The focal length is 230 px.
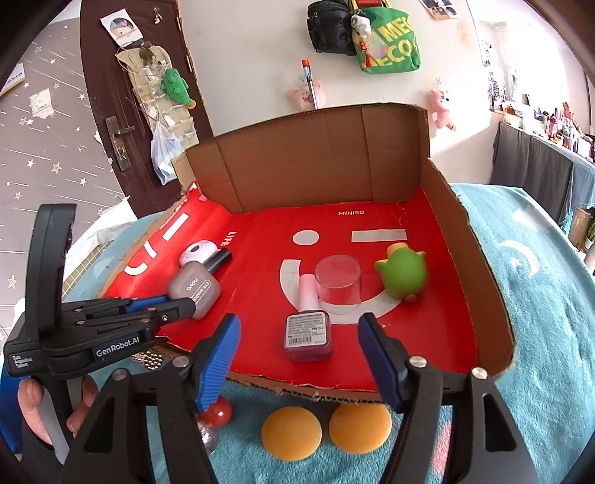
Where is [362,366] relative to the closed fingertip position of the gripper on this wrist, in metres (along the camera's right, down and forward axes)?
(0.045, 0.042, 0.019)

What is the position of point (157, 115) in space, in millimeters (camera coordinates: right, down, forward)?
(-684, -699, 790)

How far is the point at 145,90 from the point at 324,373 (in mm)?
1279

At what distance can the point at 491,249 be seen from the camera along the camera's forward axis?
19.6 cm

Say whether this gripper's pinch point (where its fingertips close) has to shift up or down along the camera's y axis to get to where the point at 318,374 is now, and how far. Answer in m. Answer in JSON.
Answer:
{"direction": "down", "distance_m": 0.048}

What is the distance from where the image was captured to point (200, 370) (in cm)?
7.0

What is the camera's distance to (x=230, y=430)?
0.128 meters

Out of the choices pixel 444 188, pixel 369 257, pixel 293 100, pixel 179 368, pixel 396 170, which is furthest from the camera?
pixel 293 100

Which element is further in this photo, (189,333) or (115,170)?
(115,170)

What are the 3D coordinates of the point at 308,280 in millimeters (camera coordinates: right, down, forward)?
(9, 19, 202)

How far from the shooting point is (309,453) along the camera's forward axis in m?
0.099

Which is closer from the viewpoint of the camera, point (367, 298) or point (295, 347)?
point (295, 347)

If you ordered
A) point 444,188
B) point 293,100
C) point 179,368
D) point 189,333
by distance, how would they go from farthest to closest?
point 293,100, point 189,333, point 444,188, point 179,368

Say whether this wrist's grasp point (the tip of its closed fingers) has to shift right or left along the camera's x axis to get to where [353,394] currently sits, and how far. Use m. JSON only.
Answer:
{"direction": "right", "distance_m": 0.028}

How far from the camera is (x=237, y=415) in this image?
138 mm

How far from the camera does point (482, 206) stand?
259mm

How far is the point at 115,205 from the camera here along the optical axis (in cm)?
64.4

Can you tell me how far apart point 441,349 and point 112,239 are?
93.3cm

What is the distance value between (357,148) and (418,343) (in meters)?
0.236

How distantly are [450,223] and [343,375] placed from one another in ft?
0.502

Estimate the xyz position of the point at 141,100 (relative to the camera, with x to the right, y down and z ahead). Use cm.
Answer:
(-73.3, -74.1, 68.1)

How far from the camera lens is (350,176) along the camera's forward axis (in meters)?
0.291

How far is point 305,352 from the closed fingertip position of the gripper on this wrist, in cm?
3.7

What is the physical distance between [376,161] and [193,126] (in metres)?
1.217

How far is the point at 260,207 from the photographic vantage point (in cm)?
36.2

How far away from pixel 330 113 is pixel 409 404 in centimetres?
29.0
